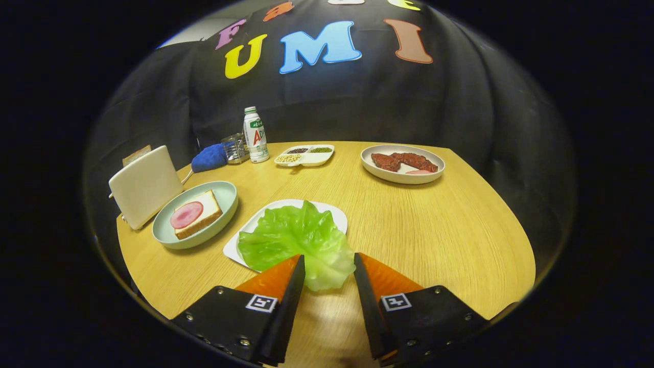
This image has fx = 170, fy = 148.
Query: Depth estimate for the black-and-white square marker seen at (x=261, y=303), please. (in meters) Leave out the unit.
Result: 0.060
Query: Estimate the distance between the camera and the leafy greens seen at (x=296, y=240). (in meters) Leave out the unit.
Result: 0.156
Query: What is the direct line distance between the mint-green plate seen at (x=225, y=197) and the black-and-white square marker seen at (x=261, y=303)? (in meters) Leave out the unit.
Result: 0.303
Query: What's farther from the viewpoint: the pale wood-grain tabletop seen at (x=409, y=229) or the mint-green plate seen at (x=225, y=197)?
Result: mint-green plate
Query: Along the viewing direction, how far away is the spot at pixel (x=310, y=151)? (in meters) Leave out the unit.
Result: 0.525
